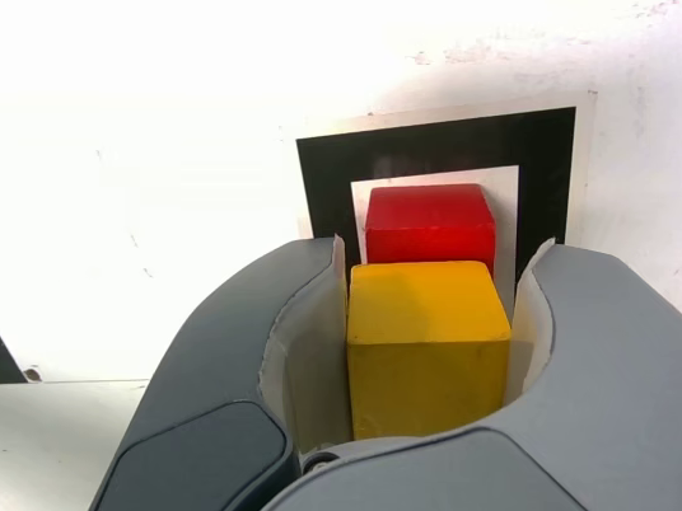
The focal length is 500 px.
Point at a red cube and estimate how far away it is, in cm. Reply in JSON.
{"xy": [431, 229], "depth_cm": 15.3}
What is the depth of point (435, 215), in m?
0.16
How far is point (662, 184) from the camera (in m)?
0.18
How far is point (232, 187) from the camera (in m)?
0.20
